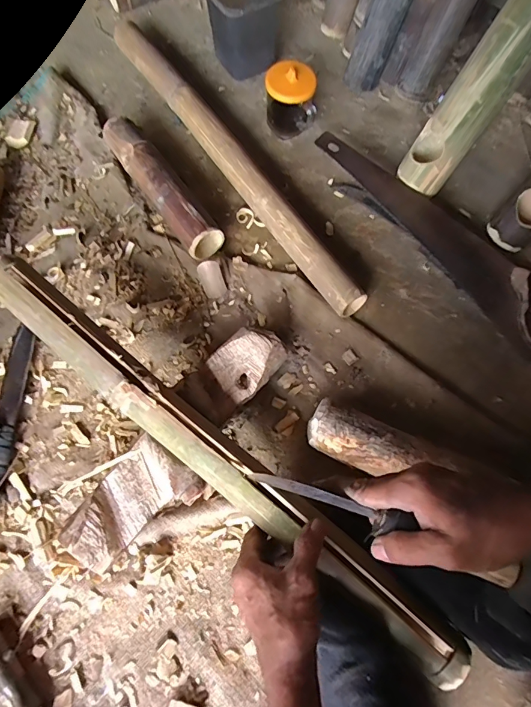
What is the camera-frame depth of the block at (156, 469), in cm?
50.4
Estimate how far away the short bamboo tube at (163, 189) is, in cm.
64.5
